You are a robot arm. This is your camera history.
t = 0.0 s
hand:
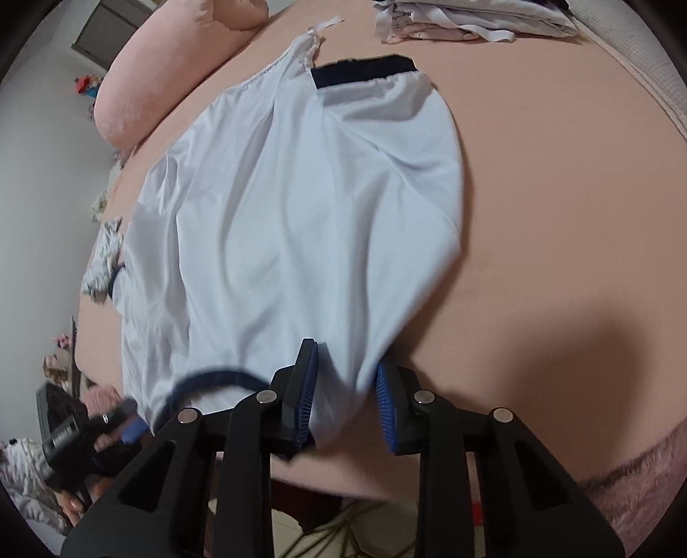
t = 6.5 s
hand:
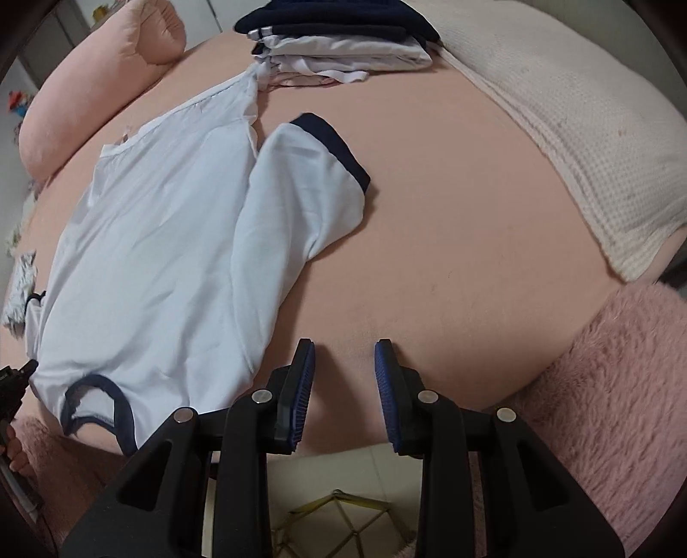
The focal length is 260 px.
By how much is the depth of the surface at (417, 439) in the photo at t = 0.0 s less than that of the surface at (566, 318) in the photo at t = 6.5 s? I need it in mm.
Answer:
41 millimeters
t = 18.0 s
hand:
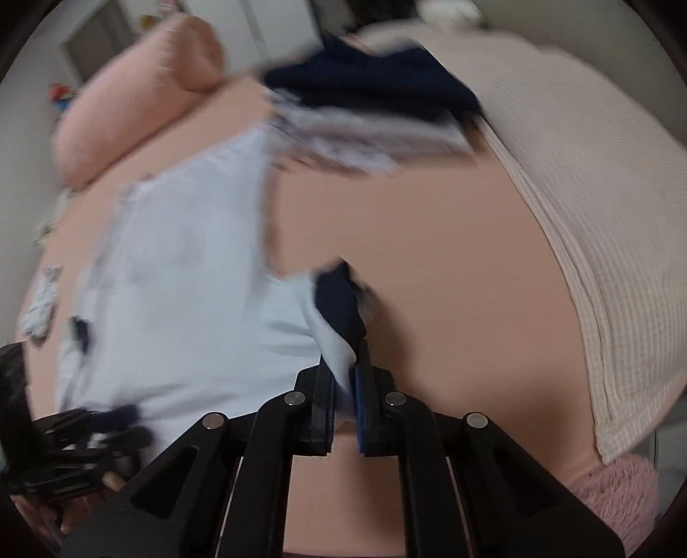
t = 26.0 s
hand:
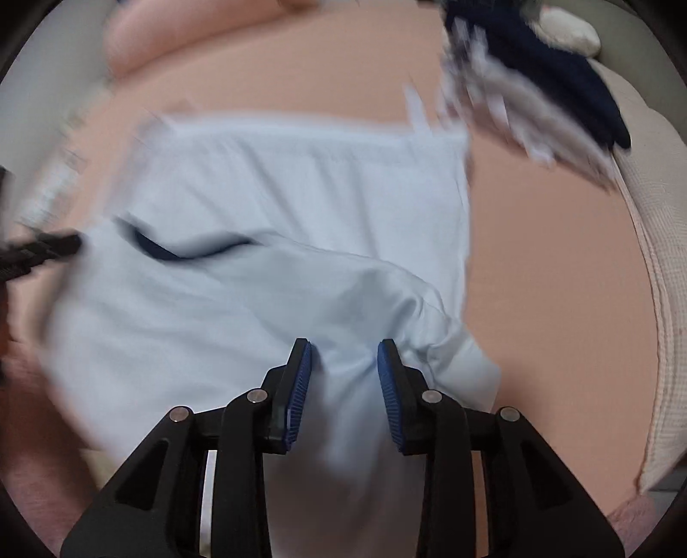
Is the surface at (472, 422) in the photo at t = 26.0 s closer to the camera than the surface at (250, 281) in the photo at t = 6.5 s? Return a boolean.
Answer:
true
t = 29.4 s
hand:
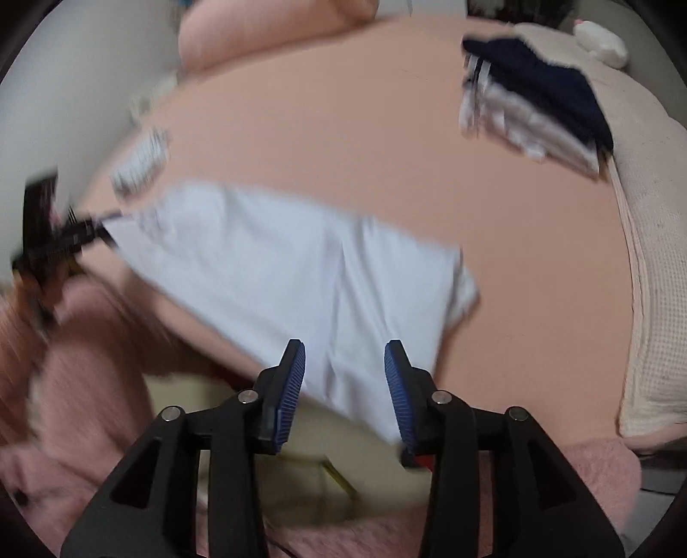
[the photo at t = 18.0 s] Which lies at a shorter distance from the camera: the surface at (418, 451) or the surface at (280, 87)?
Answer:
the surface at (418, 451)
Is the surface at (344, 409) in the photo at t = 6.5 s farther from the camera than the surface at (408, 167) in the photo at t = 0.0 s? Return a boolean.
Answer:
false
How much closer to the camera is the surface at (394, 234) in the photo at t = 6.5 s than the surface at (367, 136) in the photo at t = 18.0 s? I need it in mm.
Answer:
111 millimeters
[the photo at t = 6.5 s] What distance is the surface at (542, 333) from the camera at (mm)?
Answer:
approximately 109 millimeters
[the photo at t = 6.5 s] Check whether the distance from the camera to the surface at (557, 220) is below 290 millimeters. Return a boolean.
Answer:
true
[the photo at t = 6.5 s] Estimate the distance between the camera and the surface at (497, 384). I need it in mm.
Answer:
approximately 105 millimeters
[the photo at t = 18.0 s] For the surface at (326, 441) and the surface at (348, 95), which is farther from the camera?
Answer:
the surface at (348, 95)
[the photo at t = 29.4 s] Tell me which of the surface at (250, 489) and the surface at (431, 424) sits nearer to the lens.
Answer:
the surface at (250, 489)
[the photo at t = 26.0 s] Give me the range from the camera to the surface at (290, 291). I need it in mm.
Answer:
approximately 125 millimeters
